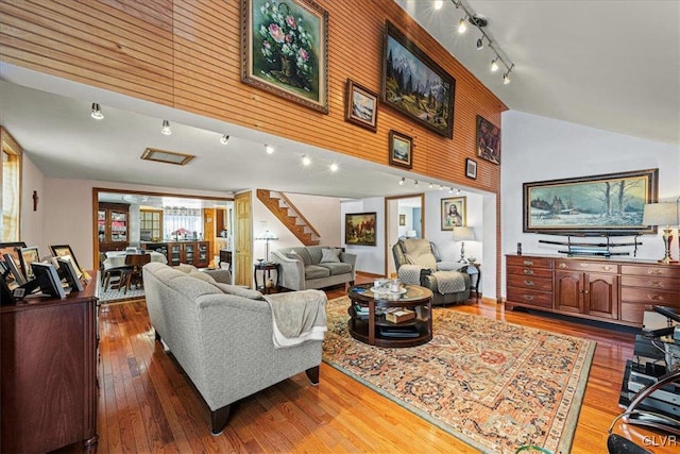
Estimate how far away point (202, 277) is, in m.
2.641
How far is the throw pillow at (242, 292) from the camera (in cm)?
216.2
